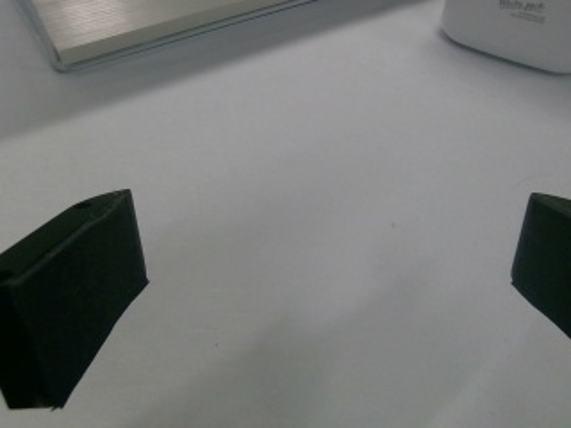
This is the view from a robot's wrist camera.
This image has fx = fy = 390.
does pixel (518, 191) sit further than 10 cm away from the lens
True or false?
true

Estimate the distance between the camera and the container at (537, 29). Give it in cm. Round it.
23 cm

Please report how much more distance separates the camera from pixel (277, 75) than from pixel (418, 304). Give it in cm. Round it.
10 cm

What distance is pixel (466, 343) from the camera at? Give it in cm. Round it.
14 cm

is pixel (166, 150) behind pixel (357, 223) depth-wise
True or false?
true

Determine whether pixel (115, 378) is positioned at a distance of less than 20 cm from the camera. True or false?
true

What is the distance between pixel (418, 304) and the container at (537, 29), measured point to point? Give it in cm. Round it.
20 cm

